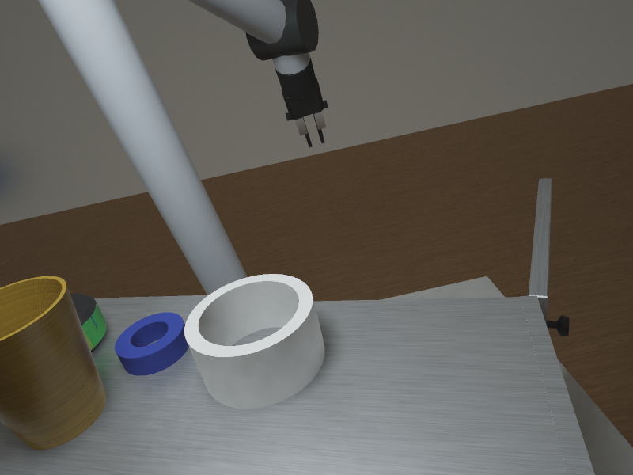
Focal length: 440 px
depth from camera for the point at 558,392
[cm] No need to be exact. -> 27 cm
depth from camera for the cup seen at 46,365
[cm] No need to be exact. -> 28 cm
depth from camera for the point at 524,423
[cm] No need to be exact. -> 26 cm
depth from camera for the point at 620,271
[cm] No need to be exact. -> 217 cm
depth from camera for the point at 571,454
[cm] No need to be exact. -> 23 cm
